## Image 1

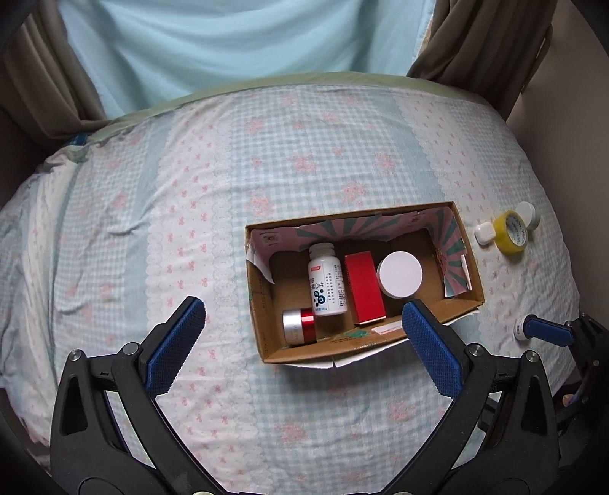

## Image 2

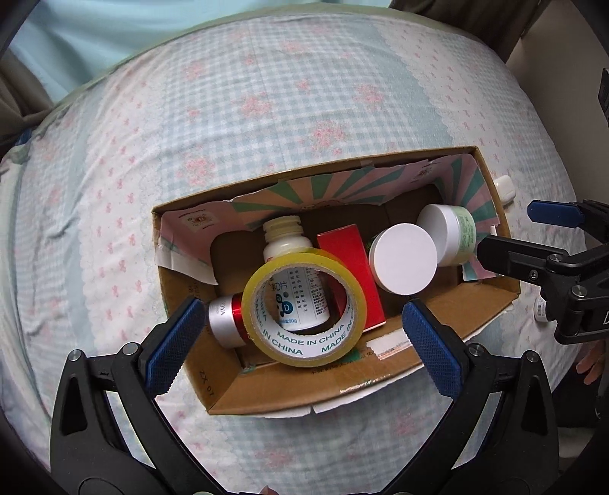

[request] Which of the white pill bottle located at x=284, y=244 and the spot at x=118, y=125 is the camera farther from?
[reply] The spot at x=118, y=125
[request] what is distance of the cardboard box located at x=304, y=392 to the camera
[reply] 14.9 cm
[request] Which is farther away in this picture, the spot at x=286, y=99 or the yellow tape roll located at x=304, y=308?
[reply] The spot at x=286, y=99
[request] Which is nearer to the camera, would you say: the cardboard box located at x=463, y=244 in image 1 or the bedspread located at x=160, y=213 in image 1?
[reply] The cardboard box
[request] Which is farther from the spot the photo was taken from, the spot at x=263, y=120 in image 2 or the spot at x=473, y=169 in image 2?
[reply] The spot at x=263, y=120 in image 2
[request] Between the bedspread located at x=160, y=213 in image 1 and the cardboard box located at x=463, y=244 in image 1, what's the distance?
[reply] 54.3 cm
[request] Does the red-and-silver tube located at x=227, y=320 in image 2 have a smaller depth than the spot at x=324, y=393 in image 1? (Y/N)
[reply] Y
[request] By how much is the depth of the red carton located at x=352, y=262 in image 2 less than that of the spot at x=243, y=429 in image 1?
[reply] 5.3 cm
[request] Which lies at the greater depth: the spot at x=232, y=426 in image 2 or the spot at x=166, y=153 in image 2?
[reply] The spot at x=166, y=153 in image 2
